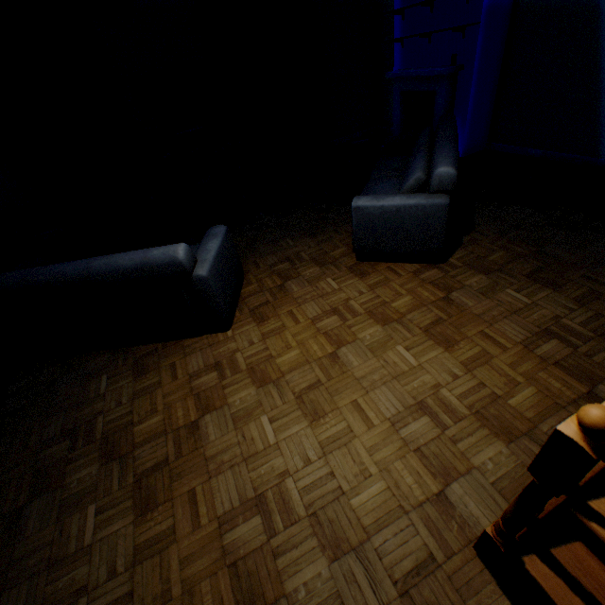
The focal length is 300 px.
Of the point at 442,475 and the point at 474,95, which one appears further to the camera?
the point at 474,95

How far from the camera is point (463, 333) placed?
8.42 feet

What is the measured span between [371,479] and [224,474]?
0.96 meters

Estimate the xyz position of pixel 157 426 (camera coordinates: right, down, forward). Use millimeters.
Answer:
(-1157, 991, 2412)

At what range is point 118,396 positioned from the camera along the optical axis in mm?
2725

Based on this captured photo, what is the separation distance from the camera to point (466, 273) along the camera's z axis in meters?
3.14

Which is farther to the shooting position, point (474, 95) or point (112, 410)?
point (474, 95)

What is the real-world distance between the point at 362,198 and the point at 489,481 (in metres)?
2.60

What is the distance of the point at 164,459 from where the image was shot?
7.18 feet

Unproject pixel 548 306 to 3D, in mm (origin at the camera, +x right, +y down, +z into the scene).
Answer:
(2132, 37, 2619)

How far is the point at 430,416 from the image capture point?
2.08 meters

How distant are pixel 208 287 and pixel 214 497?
1.62m

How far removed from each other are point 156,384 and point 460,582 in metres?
2.53

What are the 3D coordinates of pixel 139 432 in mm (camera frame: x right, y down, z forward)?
(-1295, 1032, 2402)

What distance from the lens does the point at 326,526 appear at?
1.71 m

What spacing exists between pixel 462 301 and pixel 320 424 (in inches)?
70.0

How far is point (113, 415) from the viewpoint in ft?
8.45

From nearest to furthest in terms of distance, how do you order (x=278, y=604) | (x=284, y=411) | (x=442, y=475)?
(x=278, y=604)
(x=442, y=475)
(x=284, y=411)

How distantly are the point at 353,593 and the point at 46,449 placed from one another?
251 cm

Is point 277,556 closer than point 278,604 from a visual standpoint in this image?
No

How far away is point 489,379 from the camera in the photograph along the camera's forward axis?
2.21 m

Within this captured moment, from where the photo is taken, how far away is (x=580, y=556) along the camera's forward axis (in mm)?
1314

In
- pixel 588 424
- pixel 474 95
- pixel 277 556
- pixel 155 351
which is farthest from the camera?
pixel 474 95
